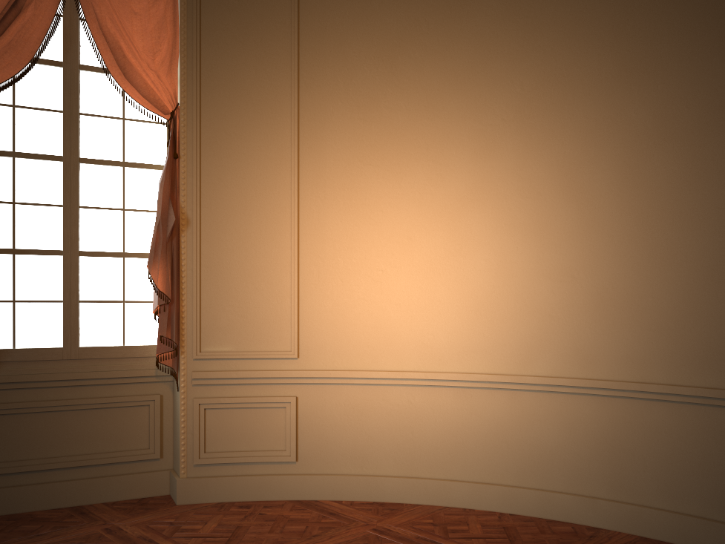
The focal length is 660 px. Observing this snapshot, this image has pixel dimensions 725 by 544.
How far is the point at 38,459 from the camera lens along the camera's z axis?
433 centimetres

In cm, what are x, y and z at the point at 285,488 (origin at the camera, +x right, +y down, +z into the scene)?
(-53, 148, 445)

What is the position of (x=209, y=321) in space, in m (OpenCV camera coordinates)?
(-1.03, 0.34, 4.50)

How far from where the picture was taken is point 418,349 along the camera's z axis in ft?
14.4

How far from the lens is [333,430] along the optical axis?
4487 millimetres

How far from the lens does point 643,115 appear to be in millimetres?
3800

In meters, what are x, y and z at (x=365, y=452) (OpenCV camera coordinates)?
(0.02, 1.23, 4.45)

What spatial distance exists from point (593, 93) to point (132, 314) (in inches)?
132

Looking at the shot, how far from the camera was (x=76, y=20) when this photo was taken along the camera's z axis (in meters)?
4.55

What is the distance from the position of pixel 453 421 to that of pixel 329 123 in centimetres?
220

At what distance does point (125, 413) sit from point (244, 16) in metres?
2.84

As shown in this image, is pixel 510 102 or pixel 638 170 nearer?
pixel 638 170

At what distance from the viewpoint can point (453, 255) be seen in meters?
4.36

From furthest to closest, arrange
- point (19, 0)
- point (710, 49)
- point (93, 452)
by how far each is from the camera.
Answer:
point (93, 452) → point (19, 0) → point (710, 49)

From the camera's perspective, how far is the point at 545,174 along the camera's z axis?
4126mm

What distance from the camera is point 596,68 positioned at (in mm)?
3983

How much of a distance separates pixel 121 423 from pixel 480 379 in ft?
8.08

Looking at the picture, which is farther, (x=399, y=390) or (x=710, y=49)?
(x=399, y=390)

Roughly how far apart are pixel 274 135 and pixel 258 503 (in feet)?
8.20

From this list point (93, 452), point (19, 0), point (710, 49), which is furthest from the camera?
point (93, 452)

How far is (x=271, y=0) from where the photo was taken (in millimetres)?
4644

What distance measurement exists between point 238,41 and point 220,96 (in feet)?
1.31
